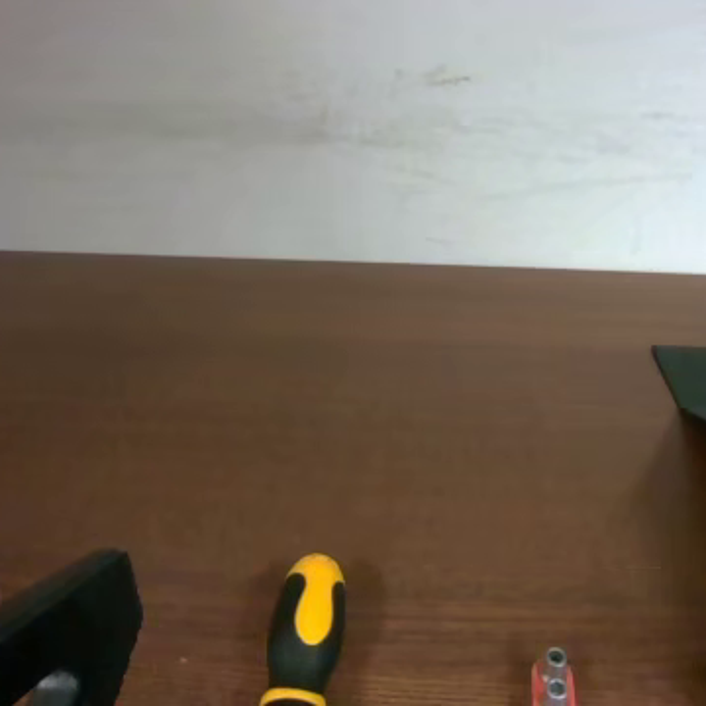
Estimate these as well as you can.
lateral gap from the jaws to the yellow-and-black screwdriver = 52 millimetres to the left
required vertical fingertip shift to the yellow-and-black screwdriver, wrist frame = 130 millimetres down
